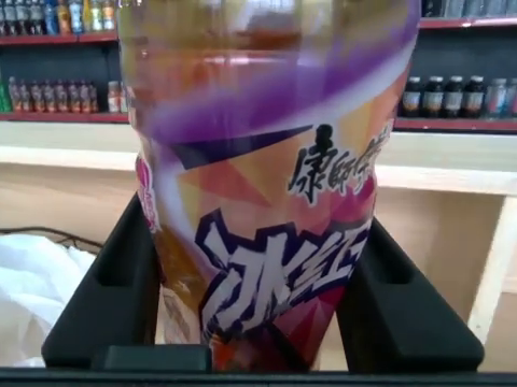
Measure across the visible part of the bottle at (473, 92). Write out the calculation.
Physical size ≈ 18.4 cm
Endpoints: (471, 117), (476, 75)
Size in pixels = √((476 - 471)² + (117 - 75)²) = 42 px
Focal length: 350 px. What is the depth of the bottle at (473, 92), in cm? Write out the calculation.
Depth = focal length × physical size / size in pixels = 350 × 18.4 / 42 = 153.3 cm
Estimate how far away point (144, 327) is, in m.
0.078
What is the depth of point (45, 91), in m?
1.870
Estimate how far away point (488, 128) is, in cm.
143.5
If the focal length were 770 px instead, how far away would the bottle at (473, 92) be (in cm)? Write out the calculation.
Depth = focal length × physical size / size in pixels = 770 × 18.4 / 42 = 337.3 cm
